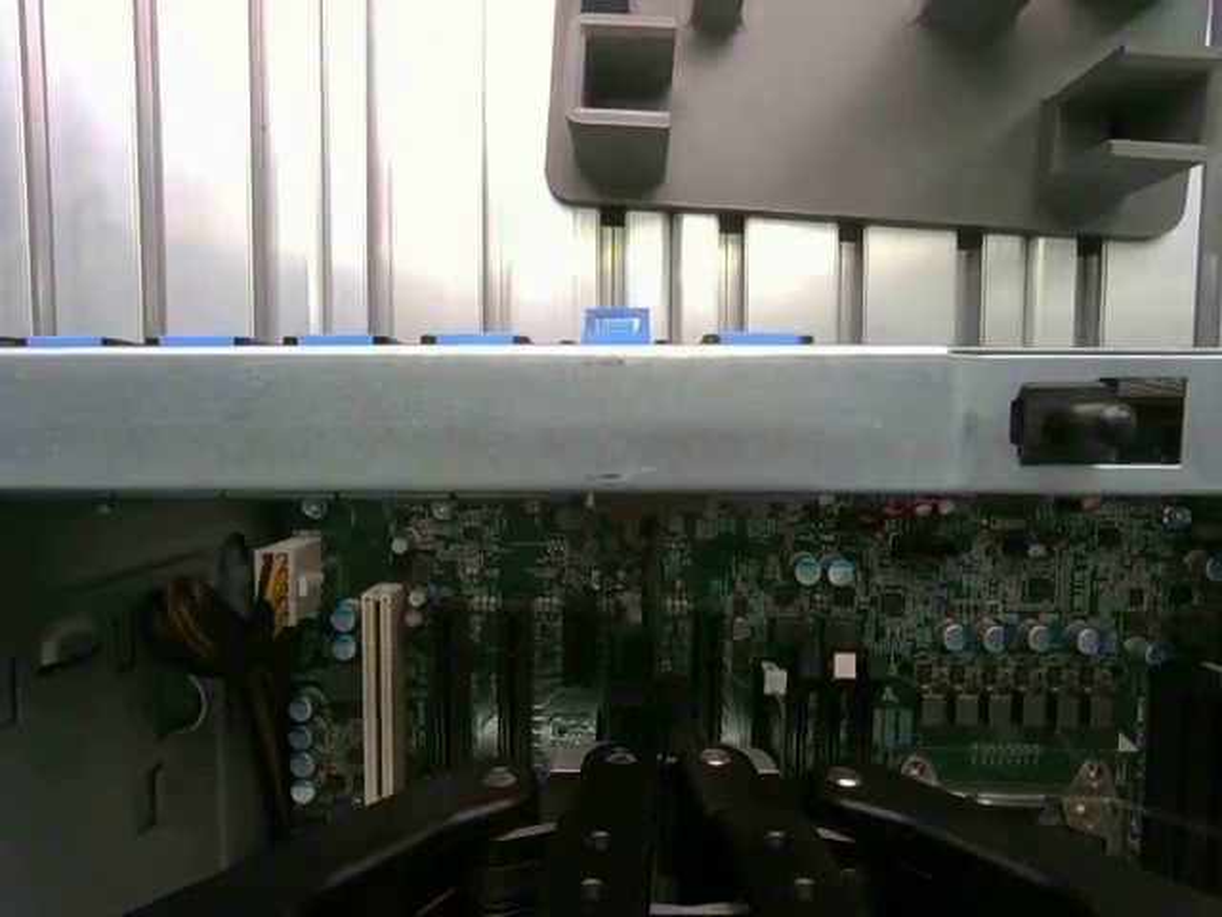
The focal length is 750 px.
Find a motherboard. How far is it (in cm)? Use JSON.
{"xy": [969, 644], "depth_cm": 23.4}
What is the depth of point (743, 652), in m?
0.237
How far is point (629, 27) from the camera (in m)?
0.205
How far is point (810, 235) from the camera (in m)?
0.251
